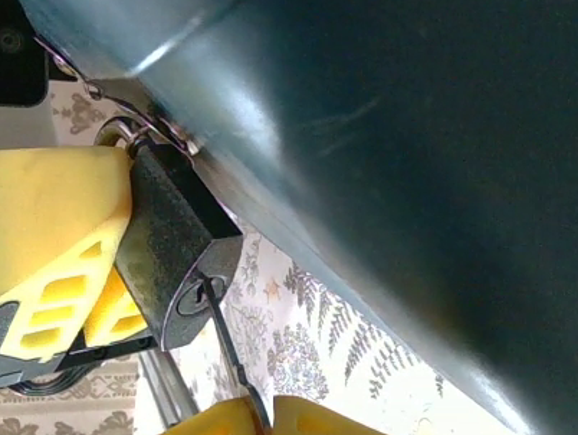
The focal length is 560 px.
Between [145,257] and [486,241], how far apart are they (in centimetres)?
7.1

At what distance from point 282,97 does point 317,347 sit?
24.7cm

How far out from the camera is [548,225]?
0.063m

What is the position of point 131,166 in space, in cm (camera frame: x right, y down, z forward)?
(-3.2, -1.0, 11.2)

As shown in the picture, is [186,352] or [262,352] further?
[186,352]

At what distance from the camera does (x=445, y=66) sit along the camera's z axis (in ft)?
0.186

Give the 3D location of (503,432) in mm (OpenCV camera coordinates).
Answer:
(67, 67, 180)

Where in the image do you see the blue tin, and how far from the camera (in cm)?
[409, 85], 5.7 cm

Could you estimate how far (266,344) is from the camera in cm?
35.2

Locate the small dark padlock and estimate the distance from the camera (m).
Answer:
[167, 247], 0.108 m

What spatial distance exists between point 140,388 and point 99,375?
0.055 m

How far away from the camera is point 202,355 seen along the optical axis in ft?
1.575

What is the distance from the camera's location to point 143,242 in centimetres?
11.2

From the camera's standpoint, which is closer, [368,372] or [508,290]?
[508,290]

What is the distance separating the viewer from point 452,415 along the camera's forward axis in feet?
0.658

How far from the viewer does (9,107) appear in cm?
17.3

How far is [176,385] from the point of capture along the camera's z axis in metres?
0.558

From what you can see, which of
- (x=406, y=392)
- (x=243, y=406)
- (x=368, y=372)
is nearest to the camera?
(x=243, y=406)

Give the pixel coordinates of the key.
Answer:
[230,352]
